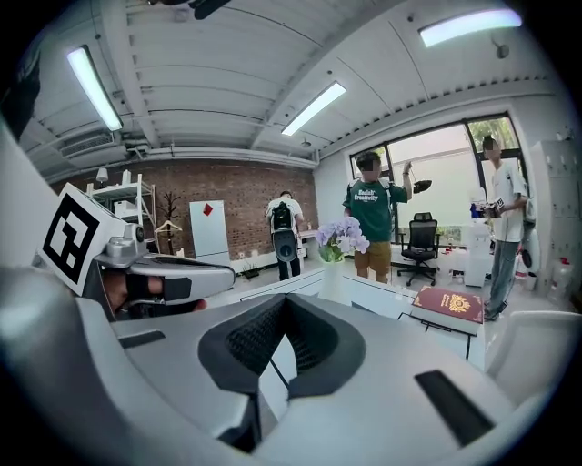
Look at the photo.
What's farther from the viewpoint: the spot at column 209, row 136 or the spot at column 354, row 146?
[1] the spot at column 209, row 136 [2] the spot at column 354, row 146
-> [2]
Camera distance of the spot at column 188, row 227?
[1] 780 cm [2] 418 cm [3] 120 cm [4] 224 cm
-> [4]
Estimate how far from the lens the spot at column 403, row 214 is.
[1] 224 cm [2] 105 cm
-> [1]
